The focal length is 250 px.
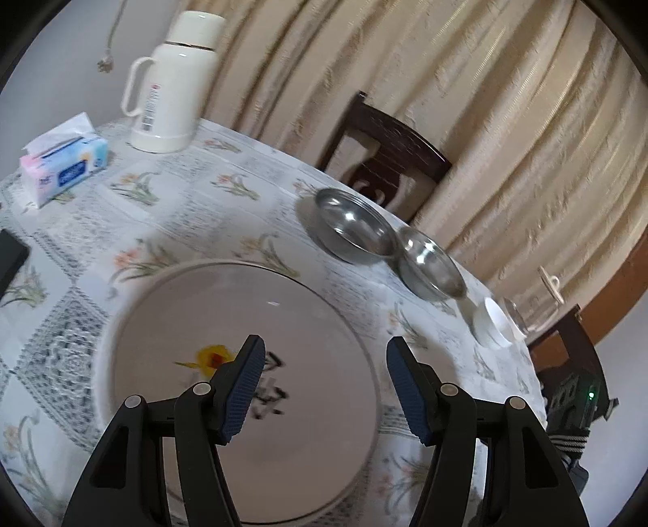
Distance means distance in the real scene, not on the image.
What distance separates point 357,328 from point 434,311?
18.8cm

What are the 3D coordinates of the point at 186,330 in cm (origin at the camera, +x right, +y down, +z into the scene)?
(-9.5, 3.8, 14.8)

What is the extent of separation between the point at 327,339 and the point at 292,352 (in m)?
0.03

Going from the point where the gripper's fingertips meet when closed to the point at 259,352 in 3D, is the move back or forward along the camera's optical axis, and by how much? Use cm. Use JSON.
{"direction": "back", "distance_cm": 2.4}

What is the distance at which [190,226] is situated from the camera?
248mm

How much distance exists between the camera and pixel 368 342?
0.881 feet

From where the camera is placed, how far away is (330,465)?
123 millimetres

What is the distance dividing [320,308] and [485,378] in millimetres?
352

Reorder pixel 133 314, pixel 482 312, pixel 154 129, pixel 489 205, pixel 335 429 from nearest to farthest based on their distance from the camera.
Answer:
1. pixel 133 314
2. pixel 335 429
3. pixel 154 129
4. pixel 482 312
5. pixel 489 205

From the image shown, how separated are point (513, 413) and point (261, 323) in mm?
172

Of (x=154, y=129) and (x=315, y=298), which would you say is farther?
(x=154, y=129)

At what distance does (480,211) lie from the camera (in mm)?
704

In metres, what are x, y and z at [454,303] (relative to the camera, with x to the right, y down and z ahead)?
(0.262, 0.059, 0.453)

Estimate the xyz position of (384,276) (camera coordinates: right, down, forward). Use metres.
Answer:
(0.091, 0.003, 0.376)

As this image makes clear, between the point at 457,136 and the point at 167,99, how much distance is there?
0.80 metres

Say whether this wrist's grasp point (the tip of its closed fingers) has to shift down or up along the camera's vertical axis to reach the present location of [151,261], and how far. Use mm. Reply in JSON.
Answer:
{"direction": "up", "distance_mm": 47}

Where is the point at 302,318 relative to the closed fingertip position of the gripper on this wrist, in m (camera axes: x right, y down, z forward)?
(-0.017, 0.000, 0.065)

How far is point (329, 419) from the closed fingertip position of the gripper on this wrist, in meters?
0.07

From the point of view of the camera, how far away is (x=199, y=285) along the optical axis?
16.2 cm

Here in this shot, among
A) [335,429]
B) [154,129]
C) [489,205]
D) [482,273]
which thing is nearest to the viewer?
[335,429]

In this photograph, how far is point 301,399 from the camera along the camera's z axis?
0.537 ft

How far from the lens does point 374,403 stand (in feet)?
0.53

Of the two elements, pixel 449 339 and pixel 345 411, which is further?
pixel 449 339

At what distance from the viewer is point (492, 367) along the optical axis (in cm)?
37.5

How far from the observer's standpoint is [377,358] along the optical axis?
0.26 m

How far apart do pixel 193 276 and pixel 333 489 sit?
16.7 cm
